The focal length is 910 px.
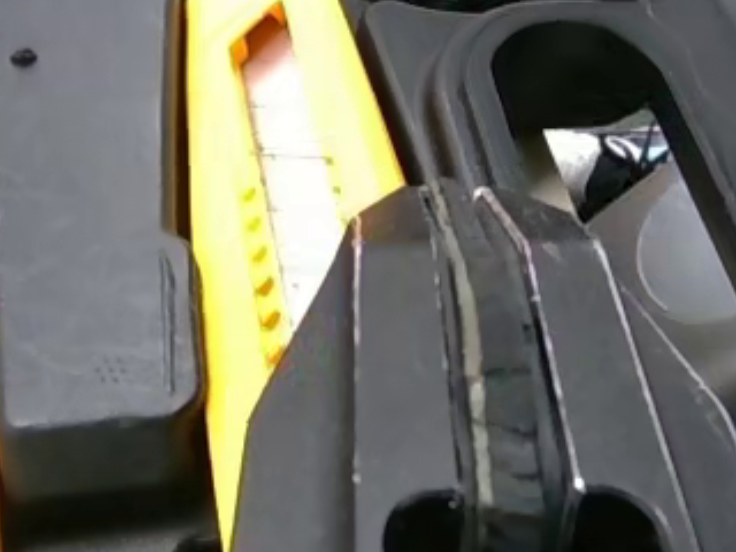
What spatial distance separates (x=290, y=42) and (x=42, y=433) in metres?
0.071

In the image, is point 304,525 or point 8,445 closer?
point 304,525

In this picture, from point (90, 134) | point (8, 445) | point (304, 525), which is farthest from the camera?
point (90, 134)

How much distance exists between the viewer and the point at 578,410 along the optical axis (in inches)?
2.34

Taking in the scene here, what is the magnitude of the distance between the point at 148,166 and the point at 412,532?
0.082 meters

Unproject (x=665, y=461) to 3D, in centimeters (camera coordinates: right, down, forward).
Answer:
(1.9, 1.2, 5.7)

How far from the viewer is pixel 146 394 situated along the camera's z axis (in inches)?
3.97

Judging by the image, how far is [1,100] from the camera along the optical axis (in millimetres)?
132

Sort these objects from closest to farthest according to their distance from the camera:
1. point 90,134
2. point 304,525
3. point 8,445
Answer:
point 304,525, point 8,445, point 90,134

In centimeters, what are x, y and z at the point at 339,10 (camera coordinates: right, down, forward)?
(-0.5, -4.3, 14.6)

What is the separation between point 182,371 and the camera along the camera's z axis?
0.337ft

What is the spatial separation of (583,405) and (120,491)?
6.1 centimetres

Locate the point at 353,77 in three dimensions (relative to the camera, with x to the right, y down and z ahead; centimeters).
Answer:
(-0.2, -3.0, 13.4)

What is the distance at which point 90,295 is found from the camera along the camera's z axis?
4.33 inches

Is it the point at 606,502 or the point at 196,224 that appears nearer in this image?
the point at 606,502

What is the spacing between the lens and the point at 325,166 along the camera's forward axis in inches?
4.57

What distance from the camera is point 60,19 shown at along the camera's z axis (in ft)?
0.468

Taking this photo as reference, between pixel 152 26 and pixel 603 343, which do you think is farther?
pixel 152 26

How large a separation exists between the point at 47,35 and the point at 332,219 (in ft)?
0.208

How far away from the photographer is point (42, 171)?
12.3 cm

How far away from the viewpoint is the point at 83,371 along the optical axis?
0.338ft

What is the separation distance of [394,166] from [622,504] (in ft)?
0.228
